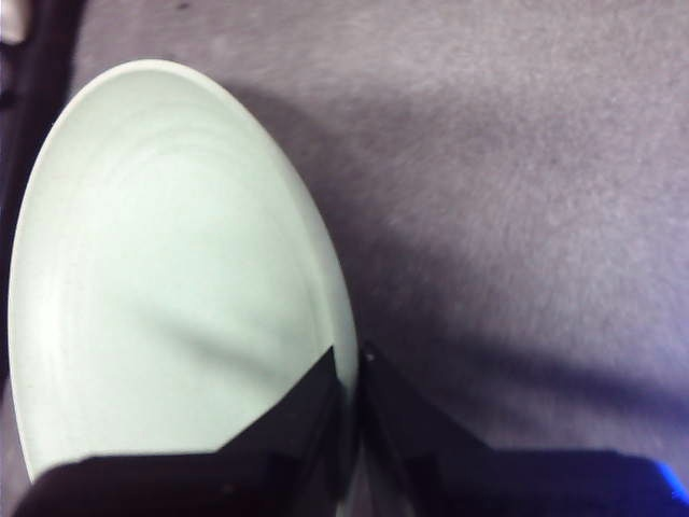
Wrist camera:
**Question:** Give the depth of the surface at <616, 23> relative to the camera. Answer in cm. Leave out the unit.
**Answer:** 15

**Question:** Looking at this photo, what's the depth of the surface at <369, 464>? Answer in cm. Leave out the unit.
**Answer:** 11

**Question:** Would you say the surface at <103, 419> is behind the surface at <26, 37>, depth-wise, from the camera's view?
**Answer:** no

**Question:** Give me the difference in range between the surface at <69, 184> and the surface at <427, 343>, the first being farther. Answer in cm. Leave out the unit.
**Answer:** 4

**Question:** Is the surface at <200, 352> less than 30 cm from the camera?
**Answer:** yes

